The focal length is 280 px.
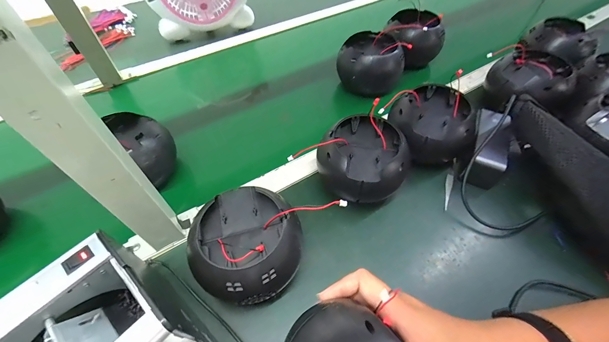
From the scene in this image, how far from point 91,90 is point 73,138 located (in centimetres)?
50.0

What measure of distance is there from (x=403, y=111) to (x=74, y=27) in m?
0.604

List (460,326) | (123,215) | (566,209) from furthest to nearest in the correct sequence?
(566,209) → (123,215) → (460,326)

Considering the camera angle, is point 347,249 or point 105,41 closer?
point 347,249

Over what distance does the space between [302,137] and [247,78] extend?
0.280 meters

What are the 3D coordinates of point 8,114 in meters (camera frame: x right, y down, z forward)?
(-0.198, -0.037, 0.186)

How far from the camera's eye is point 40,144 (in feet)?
0.686

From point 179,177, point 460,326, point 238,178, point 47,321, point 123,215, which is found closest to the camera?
point 47,321

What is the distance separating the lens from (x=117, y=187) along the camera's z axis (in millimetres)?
271

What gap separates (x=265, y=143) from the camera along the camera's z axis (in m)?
1.053

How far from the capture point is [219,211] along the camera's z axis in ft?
1.084

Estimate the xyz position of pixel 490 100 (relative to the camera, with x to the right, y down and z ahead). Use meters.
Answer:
(0.352, -0.134, 0.526)

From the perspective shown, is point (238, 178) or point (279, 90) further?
point (238, 178)

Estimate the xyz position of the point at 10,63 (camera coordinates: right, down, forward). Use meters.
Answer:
(-0.178, -0.065, 0.169)

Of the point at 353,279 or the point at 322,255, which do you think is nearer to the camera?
the point at 353,279

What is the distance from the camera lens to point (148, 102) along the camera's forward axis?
2.564 ft

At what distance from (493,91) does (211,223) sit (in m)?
0.537

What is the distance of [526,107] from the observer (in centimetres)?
37.3

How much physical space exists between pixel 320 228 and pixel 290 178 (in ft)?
0.311

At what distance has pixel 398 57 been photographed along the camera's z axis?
1.714ft

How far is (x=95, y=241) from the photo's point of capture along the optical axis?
23.1cm

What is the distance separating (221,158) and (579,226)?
0.941 m

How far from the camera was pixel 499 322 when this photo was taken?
0.255 m
